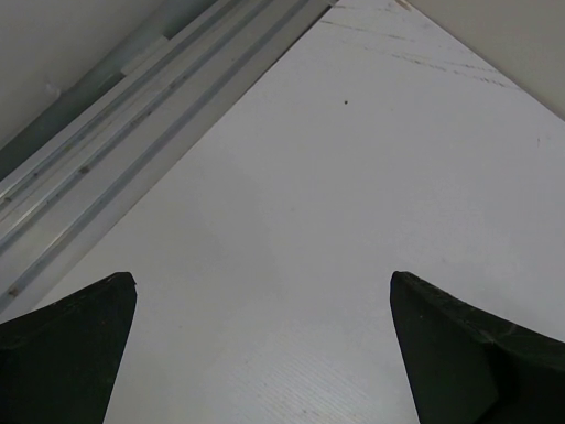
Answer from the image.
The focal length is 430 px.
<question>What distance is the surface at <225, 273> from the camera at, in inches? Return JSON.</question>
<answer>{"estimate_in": 13.2}</answer>
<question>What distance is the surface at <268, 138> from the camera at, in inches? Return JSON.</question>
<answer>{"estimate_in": 15.8}</answer>
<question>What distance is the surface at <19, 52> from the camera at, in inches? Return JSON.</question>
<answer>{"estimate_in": 13.0}</answer>
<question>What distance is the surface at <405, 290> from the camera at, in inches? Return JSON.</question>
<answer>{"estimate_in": 5.2}</answer>
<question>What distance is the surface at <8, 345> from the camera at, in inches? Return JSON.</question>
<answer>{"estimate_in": 3.3}</answer>
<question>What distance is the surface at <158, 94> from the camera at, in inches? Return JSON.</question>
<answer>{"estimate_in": 16.0}</answer>
